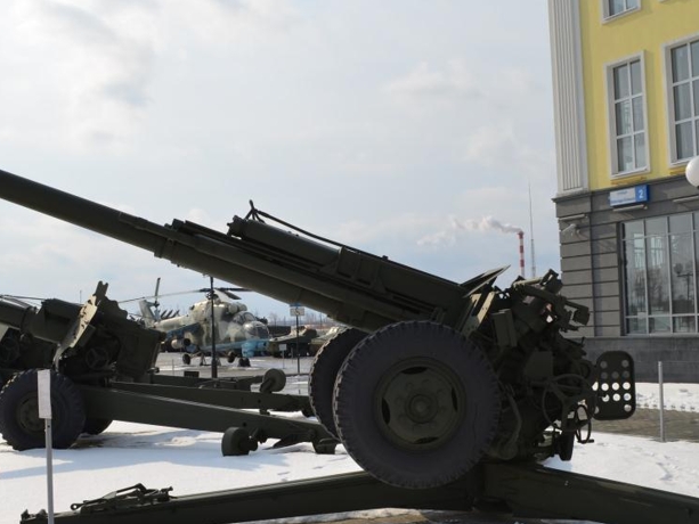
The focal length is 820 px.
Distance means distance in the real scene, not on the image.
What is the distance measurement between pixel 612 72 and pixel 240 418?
1420cm

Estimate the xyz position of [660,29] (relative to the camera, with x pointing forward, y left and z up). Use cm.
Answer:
(1879, -686, 514)

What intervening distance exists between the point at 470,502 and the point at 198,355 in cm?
3733

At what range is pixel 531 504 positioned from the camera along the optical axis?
5006 millimetres

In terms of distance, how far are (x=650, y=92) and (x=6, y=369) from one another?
1469cm

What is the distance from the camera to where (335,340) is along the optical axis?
5.77m

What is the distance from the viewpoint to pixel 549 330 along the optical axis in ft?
16.8

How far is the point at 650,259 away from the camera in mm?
18812

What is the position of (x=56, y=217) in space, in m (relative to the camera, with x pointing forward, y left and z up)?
(5.75, 2.08, 0.32)

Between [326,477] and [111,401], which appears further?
[111,401]

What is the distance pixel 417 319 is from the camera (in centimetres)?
538

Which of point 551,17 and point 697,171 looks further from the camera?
point 551,17

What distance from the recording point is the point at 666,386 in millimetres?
17129

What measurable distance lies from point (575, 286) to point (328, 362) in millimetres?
15550

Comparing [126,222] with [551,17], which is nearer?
[126,222]

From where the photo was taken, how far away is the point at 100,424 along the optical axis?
11.8 metres

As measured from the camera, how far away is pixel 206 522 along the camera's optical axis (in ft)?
17.1

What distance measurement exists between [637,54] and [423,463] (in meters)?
16.8

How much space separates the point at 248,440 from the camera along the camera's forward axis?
30.6 ft

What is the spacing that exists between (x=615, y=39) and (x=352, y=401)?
1743 centimetres

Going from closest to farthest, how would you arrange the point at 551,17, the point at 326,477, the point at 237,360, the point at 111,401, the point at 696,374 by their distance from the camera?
the point at 326,477
the point at 111,401
the point at 696,374
the point at 551,17
the point at 237,360

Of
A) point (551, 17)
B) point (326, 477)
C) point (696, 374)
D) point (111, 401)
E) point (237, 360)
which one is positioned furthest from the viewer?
point (237, 360)

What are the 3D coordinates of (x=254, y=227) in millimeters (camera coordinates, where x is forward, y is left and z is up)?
(5415, 626, 227)
